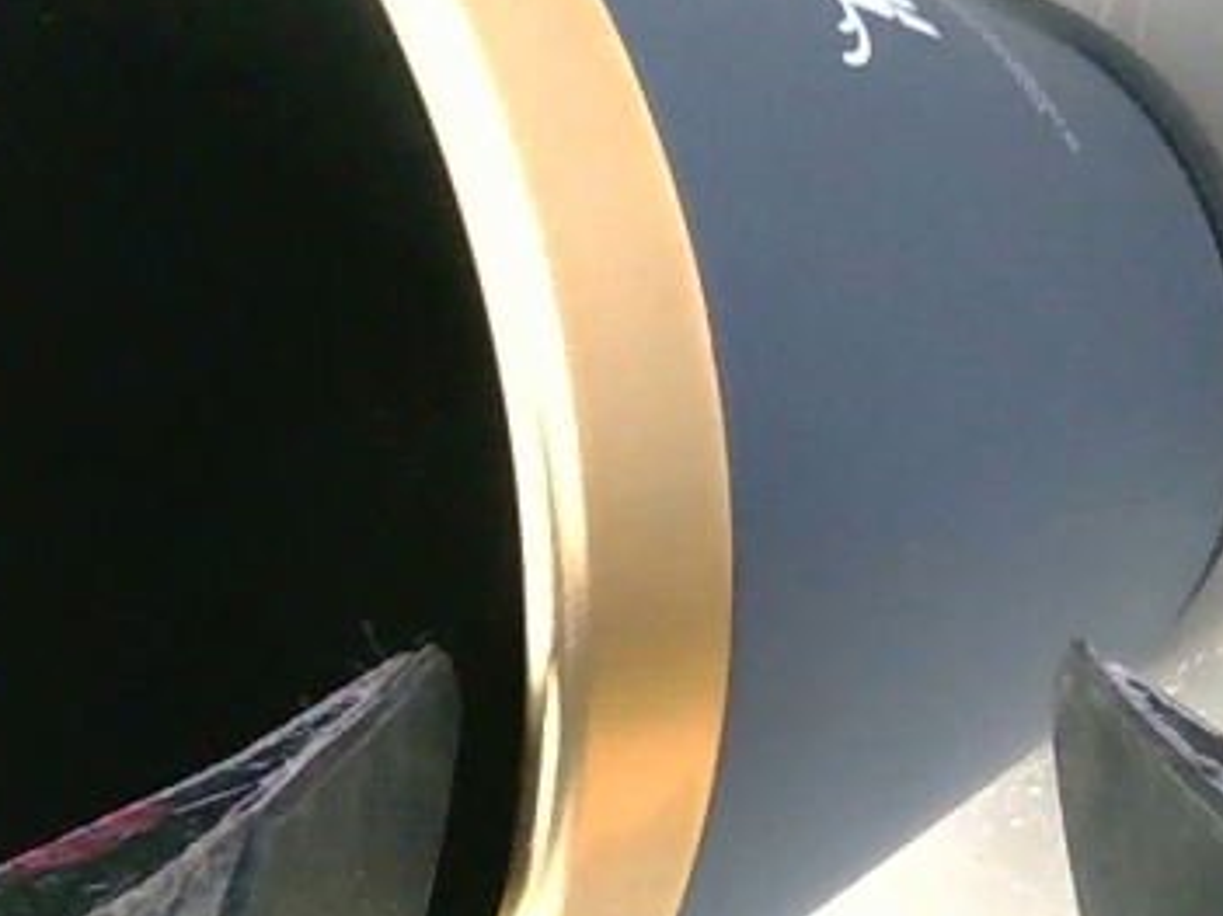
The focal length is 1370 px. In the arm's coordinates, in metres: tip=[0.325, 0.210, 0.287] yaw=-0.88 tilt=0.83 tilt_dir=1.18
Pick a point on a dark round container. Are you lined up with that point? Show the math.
Dark round container: pixel (736, 454)
Spot straight below the gripper: (753, 677)
Offset right in the image ~ -0.001 m
Offset up in the image ~ 0.024 m
Image right, in the arm's axes = (cos(yaw), sin(yaw)) = (cos(-0.88), sin(-0.88)) = (0.637, -0.771)
Image up, in the arm's axes = (-sin(yaw), cos(yaw)) = (0.771, 0.637)
Move = offset right * image right + offset up * image up = -0.001 * (0.637, -0.771) + 0.024 * (0.771, 0.637) = (0.018, 0.016) m
New position = tip + move = (0.325, 0.210) + (0.018, 0.016) = (0.343, 0.226) m
Length of the move = sqrt(0.018**2 + 0.016**2) = 0.024 m
Lined up (within 0.02 m)? 0.024 >= 0.02, so no
